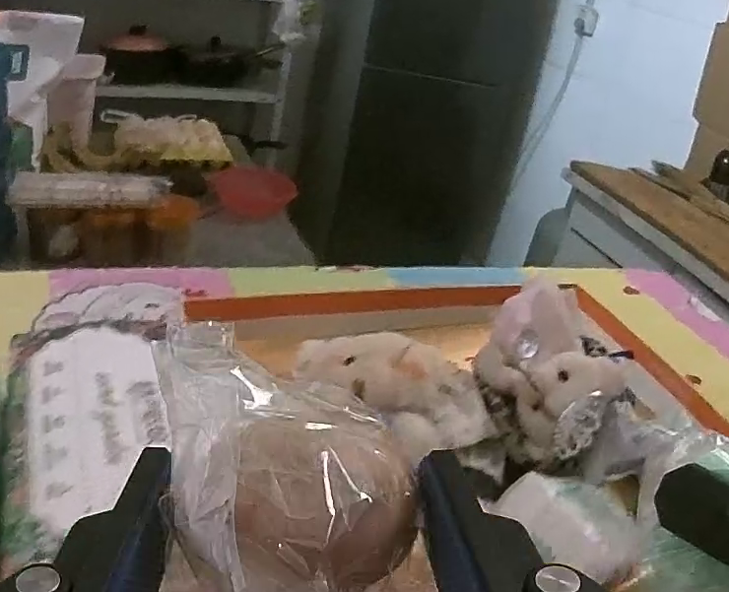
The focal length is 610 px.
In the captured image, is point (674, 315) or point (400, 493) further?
point (674, 315)

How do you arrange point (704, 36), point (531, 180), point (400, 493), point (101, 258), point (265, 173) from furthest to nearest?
point (531, 180) → point (704, 36) → point (265, 173) → point (101, 258) → point (400, 493)

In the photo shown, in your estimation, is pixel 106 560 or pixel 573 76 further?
pixel 573 76

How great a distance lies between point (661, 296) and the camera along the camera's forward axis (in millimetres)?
557

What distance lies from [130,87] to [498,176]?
1.350 m

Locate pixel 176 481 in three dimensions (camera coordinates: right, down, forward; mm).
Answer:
(-30, 30, 92)

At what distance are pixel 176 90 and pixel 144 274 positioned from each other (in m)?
1.588

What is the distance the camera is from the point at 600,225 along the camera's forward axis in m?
1.214

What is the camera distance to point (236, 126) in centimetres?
199.7

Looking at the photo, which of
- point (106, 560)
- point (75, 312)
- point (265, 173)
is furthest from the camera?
point (265, 173)

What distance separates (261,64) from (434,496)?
1.992 meters

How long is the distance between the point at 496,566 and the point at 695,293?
3.478 ft

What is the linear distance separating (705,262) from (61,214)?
3.550 ft

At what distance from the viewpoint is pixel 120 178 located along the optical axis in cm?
93.8

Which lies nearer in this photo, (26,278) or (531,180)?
(26,278)

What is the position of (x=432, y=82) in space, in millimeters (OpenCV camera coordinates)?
(233, -697, 1904)

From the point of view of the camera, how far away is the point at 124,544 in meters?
0.079

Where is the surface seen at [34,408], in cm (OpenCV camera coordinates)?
(-11.9, 4.1, 19.5)

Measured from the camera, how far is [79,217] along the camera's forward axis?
35.22 inches

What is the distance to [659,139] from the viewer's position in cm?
164.1

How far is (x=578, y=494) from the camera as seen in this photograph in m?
0.218

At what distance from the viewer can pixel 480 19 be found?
1.836 metres

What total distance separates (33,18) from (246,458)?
127.6 centimetres
